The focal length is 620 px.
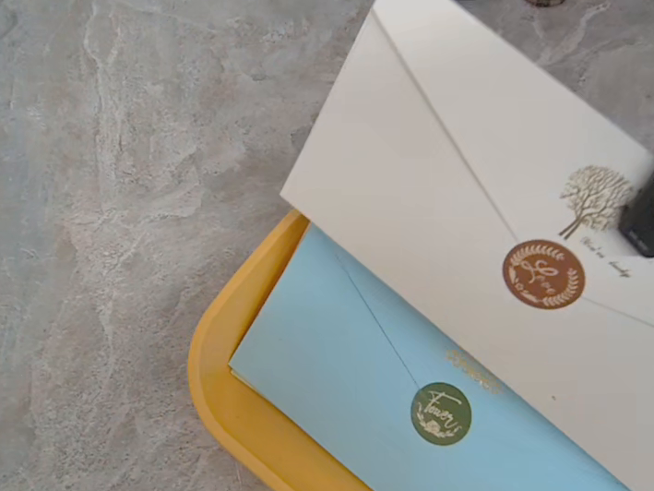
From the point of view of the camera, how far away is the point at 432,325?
11.89 inches

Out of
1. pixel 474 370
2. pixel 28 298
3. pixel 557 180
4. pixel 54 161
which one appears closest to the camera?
pixel 557 180

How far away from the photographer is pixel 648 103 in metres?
0.471

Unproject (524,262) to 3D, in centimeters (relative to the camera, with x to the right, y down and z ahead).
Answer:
(7.7, 0.8, 25.7)

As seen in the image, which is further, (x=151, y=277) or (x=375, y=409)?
(x=151, y=277)

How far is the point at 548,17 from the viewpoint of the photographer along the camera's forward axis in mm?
508

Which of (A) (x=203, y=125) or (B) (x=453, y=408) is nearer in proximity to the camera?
(B) (x=453, y=408)

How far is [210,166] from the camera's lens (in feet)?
1.394

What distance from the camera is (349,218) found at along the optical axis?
28.0 cm

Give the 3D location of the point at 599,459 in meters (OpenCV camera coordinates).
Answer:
(0.113, 0.086, 0.271)

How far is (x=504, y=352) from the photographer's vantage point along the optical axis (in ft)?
0.893

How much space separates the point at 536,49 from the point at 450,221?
28.1 centimetres

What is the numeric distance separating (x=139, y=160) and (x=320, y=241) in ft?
0.580

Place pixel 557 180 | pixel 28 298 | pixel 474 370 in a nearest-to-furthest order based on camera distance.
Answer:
pixel 557 180, pixel 474 370, pixel 28 298

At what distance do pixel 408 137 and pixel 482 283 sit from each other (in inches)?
2.56

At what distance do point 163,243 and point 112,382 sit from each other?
0.091 metres

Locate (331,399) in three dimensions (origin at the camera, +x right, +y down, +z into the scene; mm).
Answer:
(1, 78, 327)

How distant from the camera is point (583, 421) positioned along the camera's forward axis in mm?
269

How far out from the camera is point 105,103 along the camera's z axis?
0.446 meters

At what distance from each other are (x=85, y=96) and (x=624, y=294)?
375 mm

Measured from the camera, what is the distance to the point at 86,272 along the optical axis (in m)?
0.382

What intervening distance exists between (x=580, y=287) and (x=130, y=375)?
0.244 m

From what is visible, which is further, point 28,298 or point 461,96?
point 28,298
